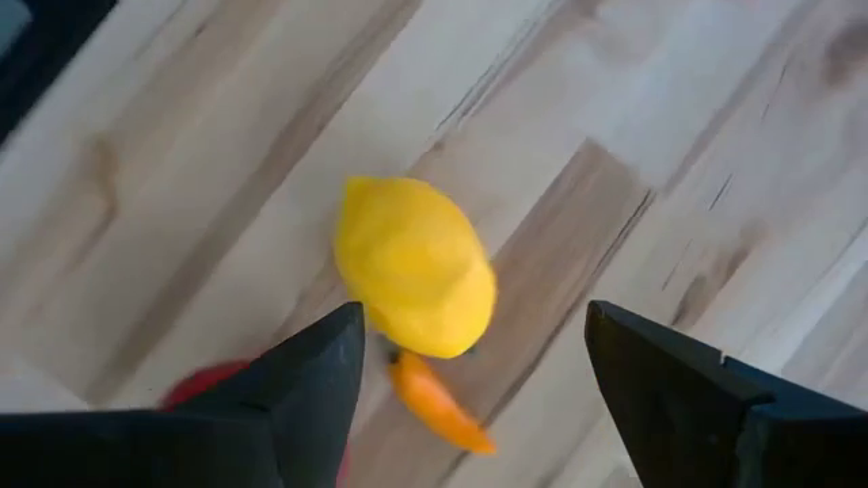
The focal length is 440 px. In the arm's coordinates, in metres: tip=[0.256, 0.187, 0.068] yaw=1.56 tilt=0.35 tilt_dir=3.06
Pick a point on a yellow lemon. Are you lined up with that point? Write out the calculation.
Yellow lemon: at (412, 265)
Where the gripper would land: (472, 302)
Error right in the picture ≈ -0.019 m
Error up in the picture ≈ 0.012 m
Picture right, in the arm's axes = (cos(yaw), sin(yaw)) = (cos(1.56), sin(1.56)) = (0.011, 1.000)
Picture up, in the arm's axes = (-sin(yaw), cos(yaw)) = (-1.000, 0.011)
Move = error right × picture right + error up × picture up = -0.019 × (0.011, 1.000) + 0.012 × (-1.000, 0.011) = (-0.012, -0.019) m
Target = tip + move = (0.256, 0.187) + (-0.012, -0.019) = (0.244, 0.168) m
Length of the move = √((-0.012)² + (-0.019)²) = 0.022 m
Lined up (within 0.02 m)? 0.022 ≥ 0.02, so no
